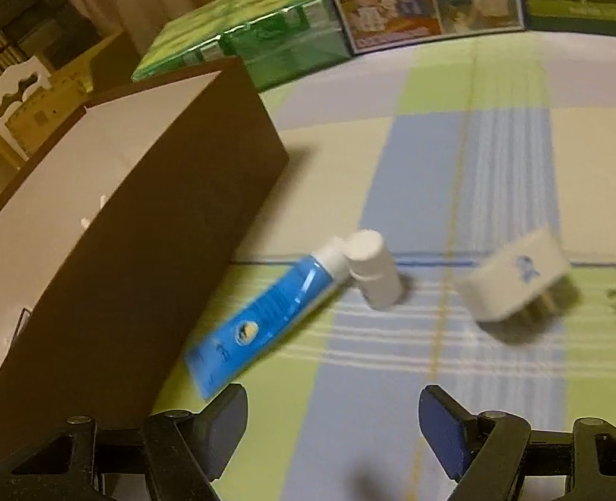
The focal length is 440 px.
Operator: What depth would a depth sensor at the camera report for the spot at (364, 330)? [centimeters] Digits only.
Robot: 27.2
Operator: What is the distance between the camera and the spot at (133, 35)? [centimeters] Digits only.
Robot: 161.1
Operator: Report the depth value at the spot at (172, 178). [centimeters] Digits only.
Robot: 29.5
